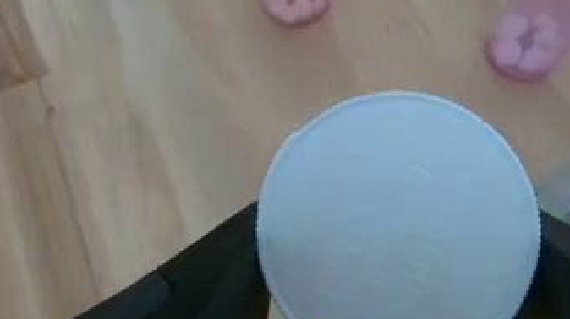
depth to point 438,132 (inches): 3.3
true distance point 93,93 to point 565,232 (inches): 11.9
point 422,171 to point 411,242 straight line (inches): 0.4
distance between point 393,174 and point 443,154 (inches): 0.3
front-most of point 93,93, point 411,242: point 411,242
